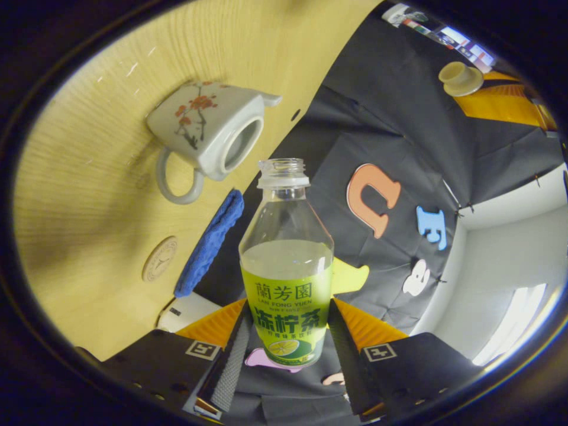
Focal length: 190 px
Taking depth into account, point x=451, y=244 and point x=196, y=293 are 158.2 cm apart.
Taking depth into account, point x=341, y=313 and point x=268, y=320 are 4.8 cm apart.
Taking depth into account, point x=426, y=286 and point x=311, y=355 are 120.4 cm apart.
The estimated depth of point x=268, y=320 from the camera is 10.3 cm.
